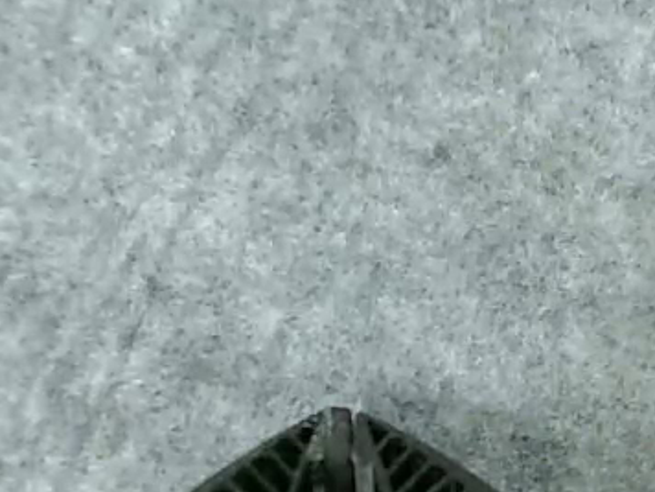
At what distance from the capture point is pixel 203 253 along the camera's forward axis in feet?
0.456

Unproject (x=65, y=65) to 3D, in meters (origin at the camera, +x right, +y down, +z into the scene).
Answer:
(-0.044, -0.030, 0.148)

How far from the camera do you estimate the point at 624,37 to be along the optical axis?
0.472 feet

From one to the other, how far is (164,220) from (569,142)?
0.069 m

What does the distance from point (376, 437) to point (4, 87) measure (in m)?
0.087

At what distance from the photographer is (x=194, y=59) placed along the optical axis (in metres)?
0.144

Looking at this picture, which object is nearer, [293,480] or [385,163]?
[293,480]

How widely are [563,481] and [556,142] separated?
2.22 inches

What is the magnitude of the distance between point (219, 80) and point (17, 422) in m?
0.065

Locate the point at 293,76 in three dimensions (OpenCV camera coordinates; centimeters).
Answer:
(-0.6, -2.8, 14.3)

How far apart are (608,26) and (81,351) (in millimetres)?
104

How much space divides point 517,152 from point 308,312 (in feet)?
0.146

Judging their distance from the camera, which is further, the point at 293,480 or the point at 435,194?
the point at 435,194

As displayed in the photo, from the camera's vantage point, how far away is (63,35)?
0.488ft

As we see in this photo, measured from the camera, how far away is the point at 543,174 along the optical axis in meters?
0.140

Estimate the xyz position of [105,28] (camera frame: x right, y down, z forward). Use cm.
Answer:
(-3.7, -3.7, 14.8)

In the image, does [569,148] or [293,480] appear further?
[569,148]

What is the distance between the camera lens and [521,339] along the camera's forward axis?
0.136 metres

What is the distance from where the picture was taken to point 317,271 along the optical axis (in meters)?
0.138

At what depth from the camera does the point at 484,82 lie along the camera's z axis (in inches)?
5.60

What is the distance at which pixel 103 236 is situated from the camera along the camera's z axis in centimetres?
14.2
